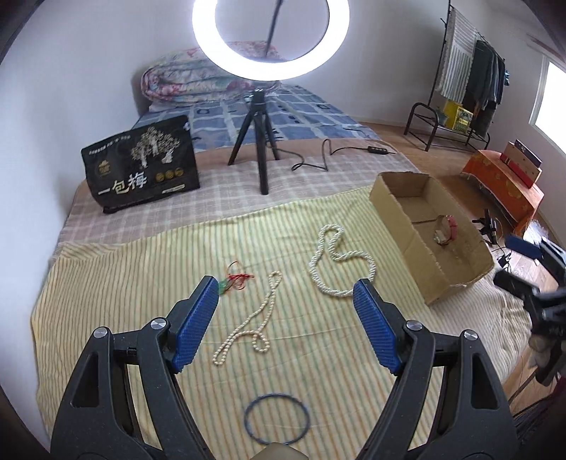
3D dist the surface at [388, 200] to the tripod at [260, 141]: 259 mm.
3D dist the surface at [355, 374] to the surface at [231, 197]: 356 mm.
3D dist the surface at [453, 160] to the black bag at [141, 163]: 2273 mm.
